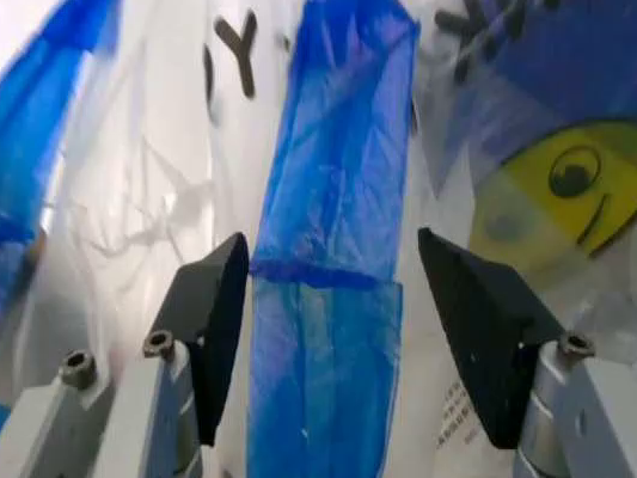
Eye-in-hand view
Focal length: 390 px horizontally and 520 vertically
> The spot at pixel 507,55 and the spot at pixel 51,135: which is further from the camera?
The spot at pixel 507,55
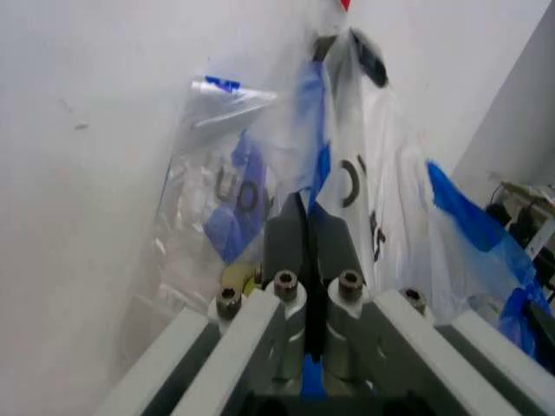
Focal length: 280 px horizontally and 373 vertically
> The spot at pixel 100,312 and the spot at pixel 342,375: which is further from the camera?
The spot at pixel 100,312
